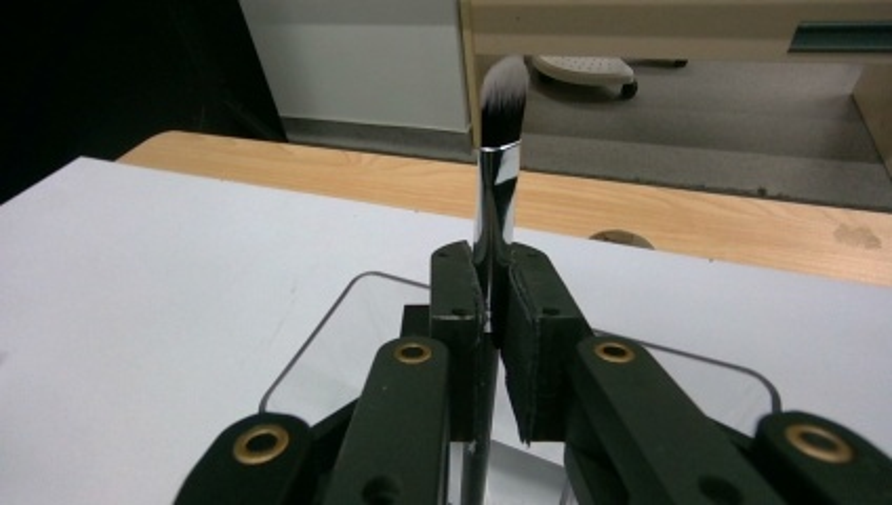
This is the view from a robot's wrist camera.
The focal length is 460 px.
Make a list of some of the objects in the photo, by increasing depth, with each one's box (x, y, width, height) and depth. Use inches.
- clear plastic tray: [261, 271, 519, 232], 10.1 in
- white office chair base: [532, 57, 105, 42], 64.2 in

